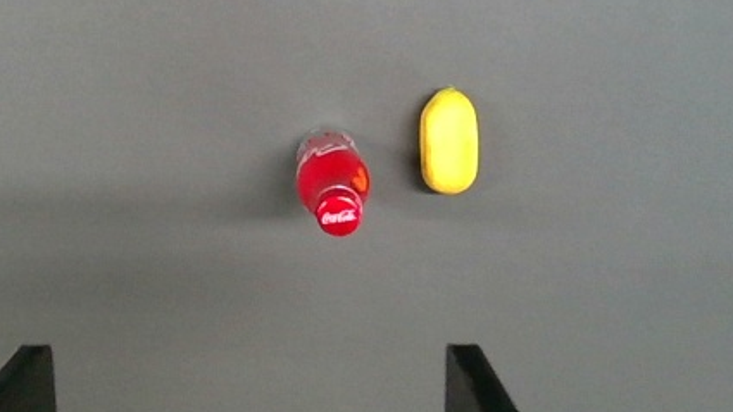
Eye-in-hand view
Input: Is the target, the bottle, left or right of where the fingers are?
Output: Right
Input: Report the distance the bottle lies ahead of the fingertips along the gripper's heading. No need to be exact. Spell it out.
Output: Twenty-nine centimetres
